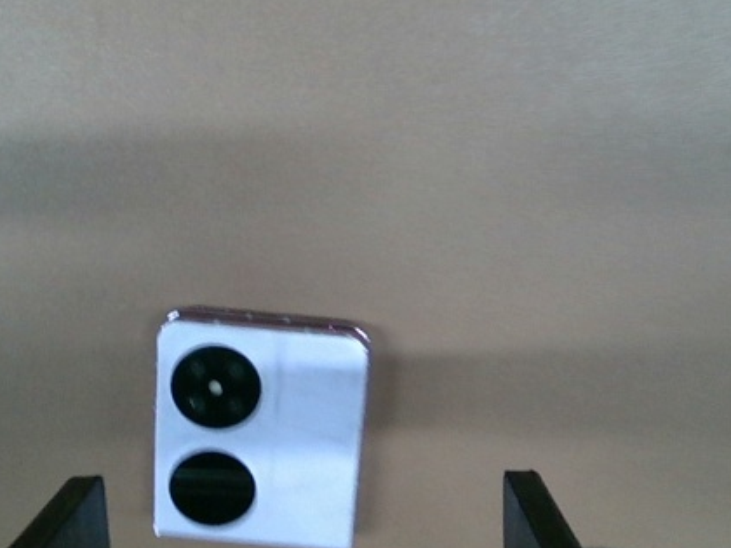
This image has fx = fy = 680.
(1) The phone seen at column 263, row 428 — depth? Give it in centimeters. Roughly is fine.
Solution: 23
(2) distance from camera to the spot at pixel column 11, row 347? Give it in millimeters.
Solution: 246
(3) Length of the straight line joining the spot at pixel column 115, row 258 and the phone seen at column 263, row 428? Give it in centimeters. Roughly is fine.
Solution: 8
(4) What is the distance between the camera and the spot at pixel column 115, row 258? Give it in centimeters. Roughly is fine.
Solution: 24
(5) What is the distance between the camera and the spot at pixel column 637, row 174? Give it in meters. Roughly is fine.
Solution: 0.23
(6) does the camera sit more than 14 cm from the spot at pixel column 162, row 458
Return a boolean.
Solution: True
